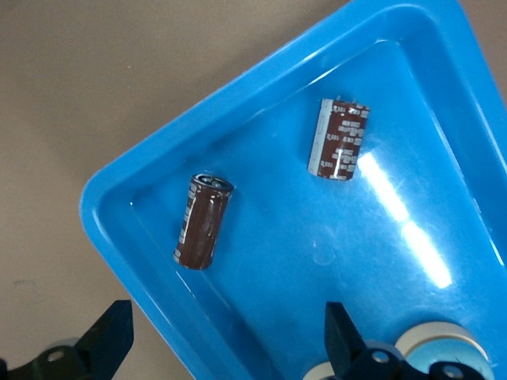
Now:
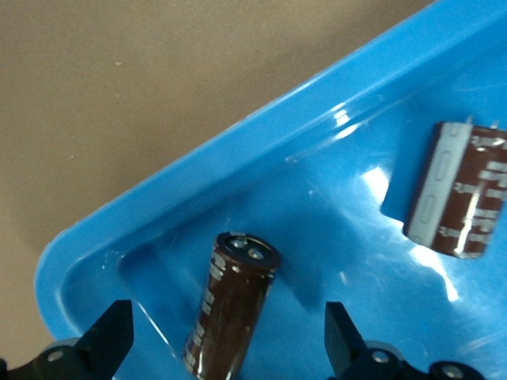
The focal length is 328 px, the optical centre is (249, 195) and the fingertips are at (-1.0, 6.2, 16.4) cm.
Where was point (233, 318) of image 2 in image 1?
[203, 224]
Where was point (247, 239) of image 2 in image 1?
[212, 178]
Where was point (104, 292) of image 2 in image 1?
[121, 215]
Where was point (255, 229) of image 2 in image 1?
[219, 172]
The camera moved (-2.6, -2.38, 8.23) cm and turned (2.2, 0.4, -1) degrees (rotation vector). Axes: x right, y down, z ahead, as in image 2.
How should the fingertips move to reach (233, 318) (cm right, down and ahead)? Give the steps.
Match in image 1: (203, 224)
Lens distortion: small
With the camera's turn undone = (203, 224) rotated by (-2.2, -0.4, 1) degrees = (200, 236)
Shift in y = 236 − 318 = -82 px
Pixels from centre = 236 − 195 = 41 px
Depth = (focal length × move down − pixels from centre × move ahead) / shift = (328 × (-2.38) − 41 × 8.23) / (-82) = (-780.64 − 337.43) / (-82) = -1118.07 / (-82) = 13.6 cm
Right of the camera = (x − centre x) × depth / focal length = (233 − 249) × 13.6 / 328 = -0.7 cm
Down from the camera = (y − centre y) × depth / focal length = (318 − 195) × 13.6 / 328 = 5.1 cm
From the fingertips = (right, down, depth) − fingertips = (-0.7, 5.1, 13.6) − (-1.0, 6.2, 16.4) = (0.3, -1.1, -2.8) cm
Would closing now pinch that exact spot? maybe
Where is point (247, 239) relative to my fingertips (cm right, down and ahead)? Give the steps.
Match in image 1: (212, 178)
Lens distortion: small
With the camera's turn undone = (212, 178) rotated by (-2.2, -0.4, 1) degrees = (210, 190)
Shift in y = 190 − 239 = -49 px
Pixels from centre = 190 − 195 = -5 px
Depth = (focal length × move down − pixels from centre × move ahead) / shift = (328 × (-2.38) − (-5) × 8.23) / (-49) = (-780.64 − (-41.15)) / (-49) = -739.49 / (-49) = 15.1 cm
Right of the camera = (x − centre x) × depth / focal length = (247 − 249) × 15.1 / 328 = -0.1 cm
Down from the camera = (y − centre y) × depth / focal length = (239 − 195) × 15.1 / 328 = 2.0 cm
From the fingertips = (right, down, depth) − fingertips = (-0.1, 2.0, 15.1) − (-1.0, 6.2, 16.4) = (0.9, -4.2, -1.3) cm
Would closing now pinch that exact spot? no
